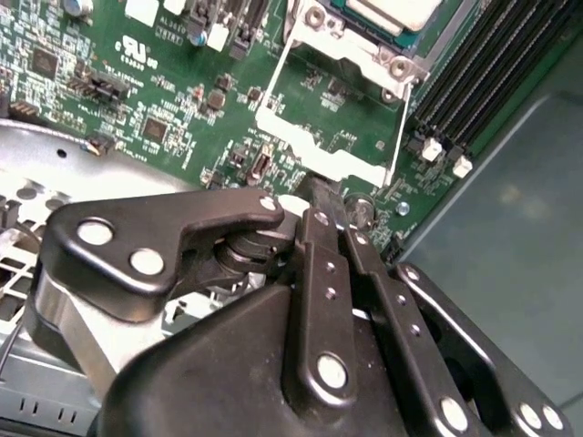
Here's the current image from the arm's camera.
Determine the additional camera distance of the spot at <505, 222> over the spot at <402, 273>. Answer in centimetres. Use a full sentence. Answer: The range offset of the spot at <505, 222> beyond the spot at <402, 273> is 5.0 cm.
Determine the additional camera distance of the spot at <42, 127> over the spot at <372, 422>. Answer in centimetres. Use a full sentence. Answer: The range offset of the spot at <42, 127> beyond the spot at <372, 422> is 13.1 cm.
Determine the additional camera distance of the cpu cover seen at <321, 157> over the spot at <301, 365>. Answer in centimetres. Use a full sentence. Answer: The range offset of the cpu cover seen at <321, 157> beyond the spot at <301, 365> is 8.5 cm.
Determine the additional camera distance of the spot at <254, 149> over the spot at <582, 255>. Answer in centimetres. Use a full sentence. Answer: The range offset of the spot at <254, 149> beyond the spot at <582, 255> is 6.9 cm.
